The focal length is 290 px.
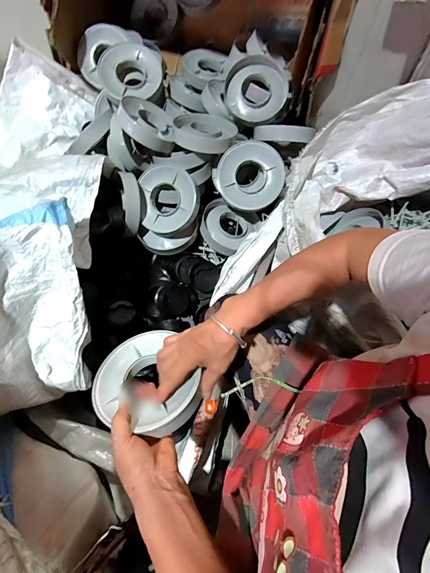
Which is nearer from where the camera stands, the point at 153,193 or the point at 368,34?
the point at 153,193

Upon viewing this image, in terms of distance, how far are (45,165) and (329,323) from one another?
2.251 feet

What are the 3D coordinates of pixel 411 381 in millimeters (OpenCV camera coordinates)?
(145, 70, 217)

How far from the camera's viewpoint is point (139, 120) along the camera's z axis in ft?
2.295

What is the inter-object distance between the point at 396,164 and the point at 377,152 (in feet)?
0.160

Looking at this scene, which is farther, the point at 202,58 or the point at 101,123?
the point at 202,58

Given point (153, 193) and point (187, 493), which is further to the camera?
point (153, 193)

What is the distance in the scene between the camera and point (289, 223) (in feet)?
2.097

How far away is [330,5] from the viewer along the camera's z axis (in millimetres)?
649

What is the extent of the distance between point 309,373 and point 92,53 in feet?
3.398

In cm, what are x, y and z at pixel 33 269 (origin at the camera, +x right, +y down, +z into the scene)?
(-29.5, -2.8, 48.1)

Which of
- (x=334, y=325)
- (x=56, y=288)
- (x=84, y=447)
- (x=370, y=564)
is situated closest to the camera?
(x=370, y=564)

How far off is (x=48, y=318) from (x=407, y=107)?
0.789m

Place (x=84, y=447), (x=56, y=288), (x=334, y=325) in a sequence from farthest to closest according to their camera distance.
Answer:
(x=334, y=325), (x=84, y=447), (x=56, y=288)

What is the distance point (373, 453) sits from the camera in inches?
8.69

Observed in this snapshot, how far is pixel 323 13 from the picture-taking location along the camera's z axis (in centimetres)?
66.8

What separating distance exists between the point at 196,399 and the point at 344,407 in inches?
8.58

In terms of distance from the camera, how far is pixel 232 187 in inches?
28.37

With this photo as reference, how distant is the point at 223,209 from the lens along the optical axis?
802mm

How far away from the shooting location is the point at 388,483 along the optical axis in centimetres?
19.8

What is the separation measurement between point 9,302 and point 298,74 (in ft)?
2.509

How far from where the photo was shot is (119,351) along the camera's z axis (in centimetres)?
46.8

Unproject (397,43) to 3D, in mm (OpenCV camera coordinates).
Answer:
(428, -569, 691)
